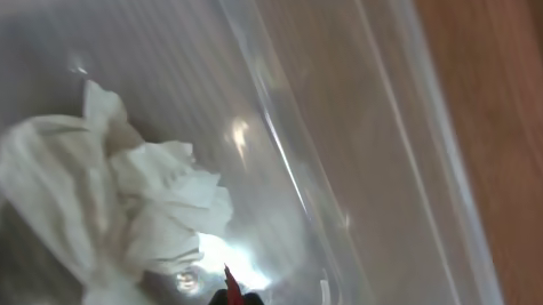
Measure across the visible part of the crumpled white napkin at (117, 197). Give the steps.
Physical span ≈ 7.5 cm
Edges: (47, 246), (191, 147)
Span in pixels = √((191 − 47)² + (246 − 147)²) = 175 px
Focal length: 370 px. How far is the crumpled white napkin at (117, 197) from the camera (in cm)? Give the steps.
Distance = focal length × physical span ÷ span in pixels = 370 × 7.5 ÷ 175 = 15.9 cm
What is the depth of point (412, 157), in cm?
26.2
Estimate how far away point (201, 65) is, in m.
0.202
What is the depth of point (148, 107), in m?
0.193
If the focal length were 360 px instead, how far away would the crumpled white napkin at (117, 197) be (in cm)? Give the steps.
Distance = focal length × physical span ÷ span in pixels = 360 × 7.5 ÷ 175 = 15.4 cm
